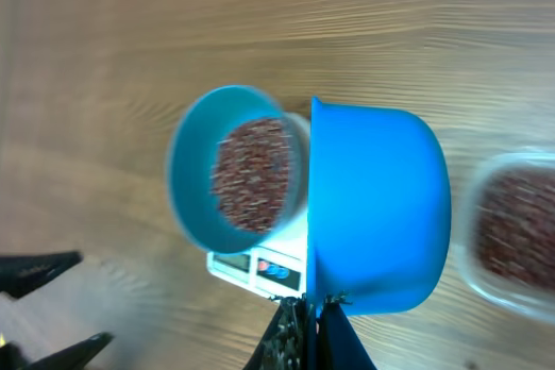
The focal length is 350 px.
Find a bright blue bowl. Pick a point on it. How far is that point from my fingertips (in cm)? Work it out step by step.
Where the fingertips would meet: pixel (318, 316), depth: about 9.5 cm
Bright blue bowl: pixel (235, 104), depth: about 36.3 cm
Forward = object depth - fingertip depth = 36.3 - 9.5 = 26.8 cm
Right of the fingertips: about -8.8 cm
Down from the fingertips: about -12.5 cm
Straight-line distance = sqrt(forward^2 + right^2 + down^2) = sqrt(26.8^2 + (-8.8)^2 + (-12.5)^2) = 30.9 cm
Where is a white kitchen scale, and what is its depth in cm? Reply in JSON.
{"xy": [266, 270], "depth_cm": 41.4}
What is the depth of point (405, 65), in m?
0.362
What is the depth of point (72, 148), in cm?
66.4
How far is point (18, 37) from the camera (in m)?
0.794
